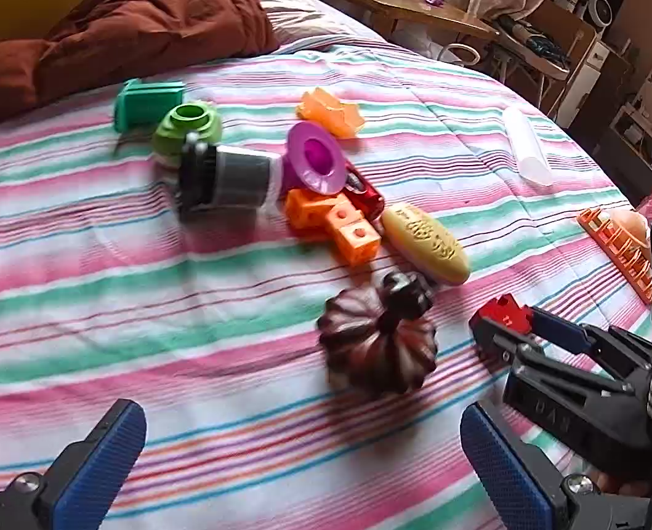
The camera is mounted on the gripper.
Query: I wonder if pixel 602,120 is further away from the camera than the brown quilt located at 133,28. Yes or no?
Result: Yes
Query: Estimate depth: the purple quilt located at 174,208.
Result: Not in this picture
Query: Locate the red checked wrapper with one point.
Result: No red checked wrapper visible
